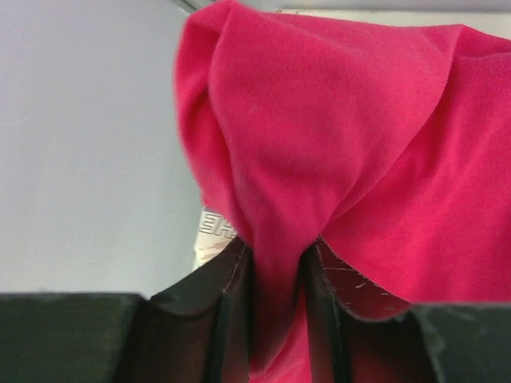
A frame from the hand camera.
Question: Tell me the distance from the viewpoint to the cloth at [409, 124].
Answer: approx. 0.148m

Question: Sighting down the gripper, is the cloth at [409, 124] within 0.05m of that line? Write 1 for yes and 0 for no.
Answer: 0

